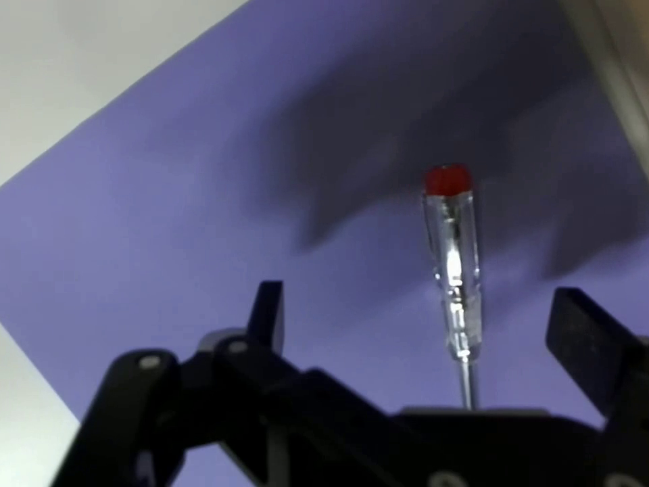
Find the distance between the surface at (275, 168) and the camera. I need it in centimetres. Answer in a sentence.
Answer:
The surface at (275, 168) appears at a camera distance of 18.9 cm.
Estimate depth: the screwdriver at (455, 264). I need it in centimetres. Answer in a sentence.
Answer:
The distance from the camera to the screwdriver at (455, 264) is 18.3 cm.
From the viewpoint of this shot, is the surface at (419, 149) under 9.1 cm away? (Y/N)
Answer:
N.
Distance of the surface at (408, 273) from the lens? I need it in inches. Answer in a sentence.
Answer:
Looking through the camera, the surface at (408, 273) is about 7.6 in away.
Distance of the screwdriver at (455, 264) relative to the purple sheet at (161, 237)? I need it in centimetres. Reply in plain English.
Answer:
Straight-line distance, the purple sheet at (161, 237) to the screwdriver at (455, 264): 11.8 cm.
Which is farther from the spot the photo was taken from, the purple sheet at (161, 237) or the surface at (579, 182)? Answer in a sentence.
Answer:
In this photo, of the purple sheet at (161, 237) and the surface at (579, 182), the more distant one is the purple sheet at (161, 237).
